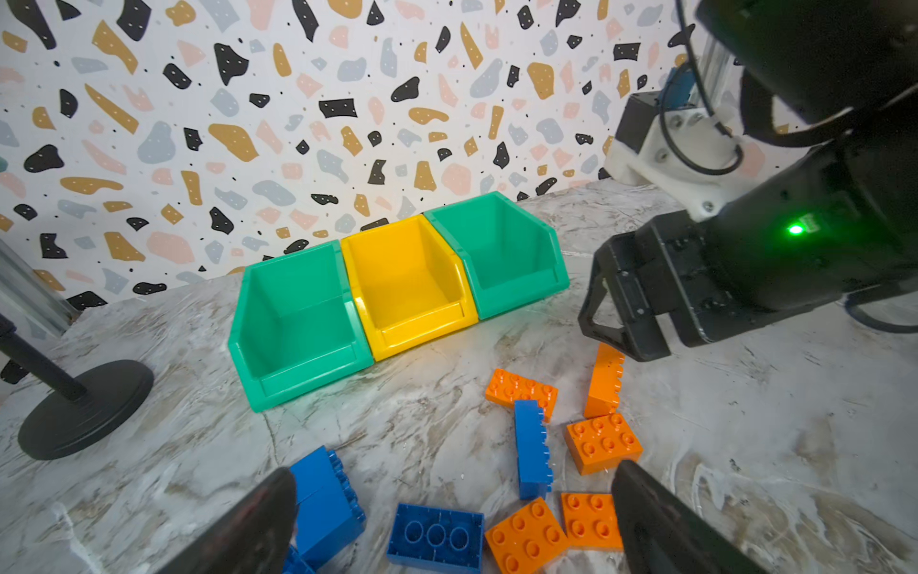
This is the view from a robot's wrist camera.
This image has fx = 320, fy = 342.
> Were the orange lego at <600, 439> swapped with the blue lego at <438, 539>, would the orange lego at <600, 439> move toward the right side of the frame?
No
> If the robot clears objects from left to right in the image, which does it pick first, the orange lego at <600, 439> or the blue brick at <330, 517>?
The blue brick
